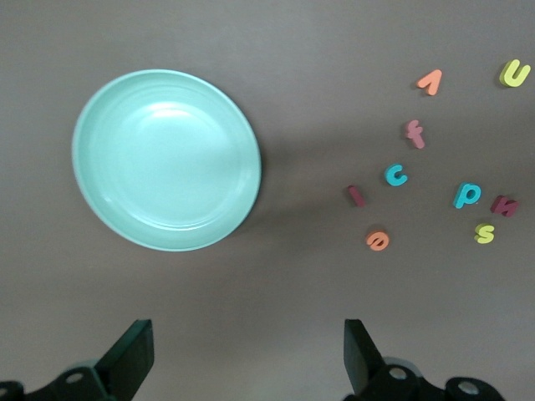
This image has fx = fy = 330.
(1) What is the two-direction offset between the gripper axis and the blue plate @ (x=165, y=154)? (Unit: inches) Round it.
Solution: left by 4 inches and up by 4 inches
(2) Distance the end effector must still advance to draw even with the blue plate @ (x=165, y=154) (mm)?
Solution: 205 millimeters
